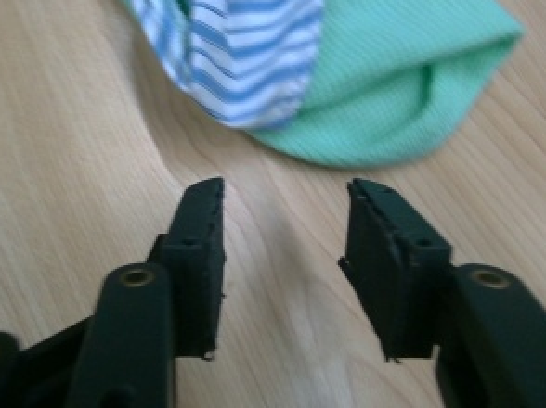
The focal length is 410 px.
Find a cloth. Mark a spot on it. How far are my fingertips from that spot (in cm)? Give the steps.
Where the fingertips would meet: pixel (283, 208), depth ≈ 11.2 cm
Cloth: pixel (342, 65), depth ≈ 14.5 cm
Forward = object depth - fingertip depth = 14.5 - 11.2 = 3.3 cm
Right of the fingertips ≈ 2.4 cm
Down from the fingertips ≈ -4.9 cm
Straight-line distance = √(forward² + right² + down²) = √(3.3² + 2.4² + (-4.9)²) = 6.4 cm
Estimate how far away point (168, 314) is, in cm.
6.0
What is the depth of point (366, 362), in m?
0.13
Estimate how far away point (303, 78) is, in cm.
13.7
